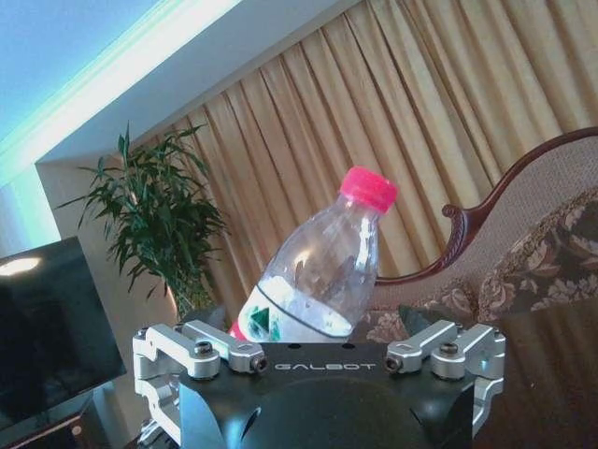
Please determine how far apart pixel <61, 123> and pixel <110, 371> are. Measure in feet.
Roughly 5.3 feet.
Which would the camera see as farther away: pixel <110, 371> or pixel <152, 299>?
Pixel <152, 299>.
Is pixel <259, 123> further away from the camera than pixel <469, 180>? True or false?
True.
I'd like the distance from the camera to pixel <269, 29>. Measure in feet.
Roughly 6.9 feet.
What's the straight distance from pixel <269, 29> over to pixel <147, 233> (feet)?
Roughly 4.5 feet.
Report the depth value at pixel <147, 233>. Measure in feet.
Roughly 7.0 feet.
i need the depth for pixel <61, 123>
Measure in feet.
Roughly 7.7 feet.
